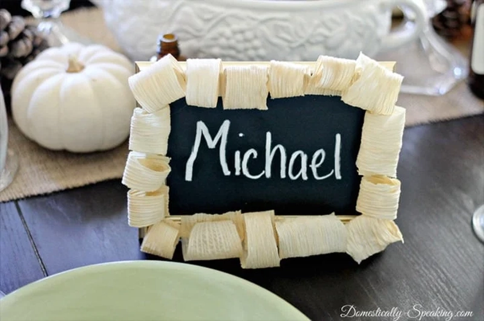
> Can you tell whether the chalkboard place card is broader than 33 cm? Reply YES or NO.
NO
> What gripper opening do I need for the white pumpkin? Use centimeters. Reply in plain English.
The white pumpkin measures 9.2 cm across.
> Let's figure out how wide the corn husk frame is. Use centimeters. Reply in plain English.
Edge to edge, the corn husk frame spans 17.3 cm.
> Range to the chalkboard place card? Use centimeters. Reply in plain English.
In camera coordinates, the chalkboard place card has a depth of 62.3 cm.
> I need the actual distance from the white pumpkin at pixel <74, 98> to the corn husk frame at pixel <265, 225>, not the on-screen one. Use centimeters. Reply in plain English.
Straight-line distance, the white pumpkin at pixel <74, 98> to the corn husk frame at pixel <265, 225>: 19.1 cm.
